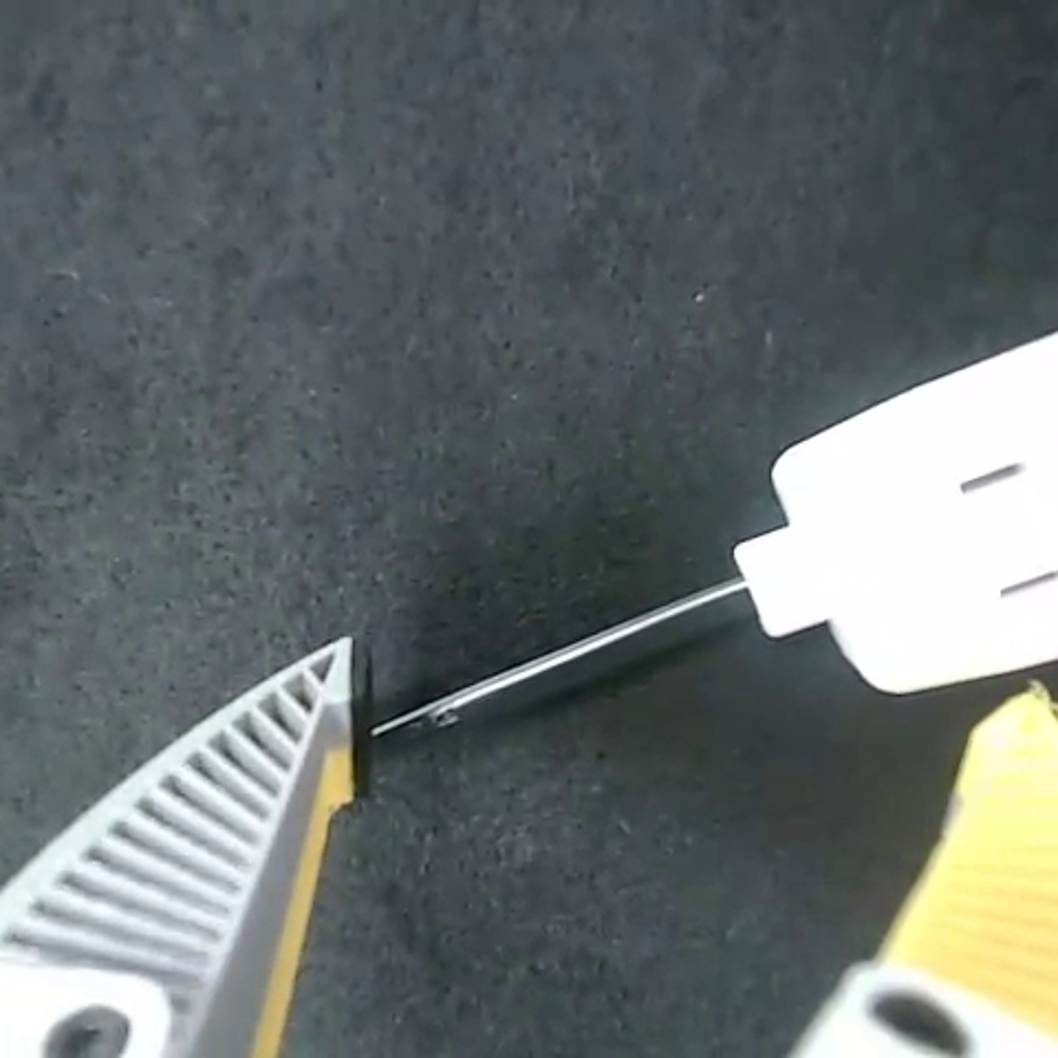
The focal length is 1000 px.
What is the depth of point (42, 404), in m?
0.13
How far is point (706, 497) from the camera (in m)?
0.12
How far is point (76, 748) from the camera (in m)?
0.14
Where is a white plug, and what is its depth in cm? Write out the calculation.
Pixel: (962, 534)
Edge pixels: (921, 387), (1030, 664)
Span in the image = sqrt((1030 - 921)**2 + (664 - 387)**2) = 298 px
Actual span ~ 3.1 cm
Depth = focal length * actual span / span in the image = 1000 * 3.1 / 298 = 10.4 cm
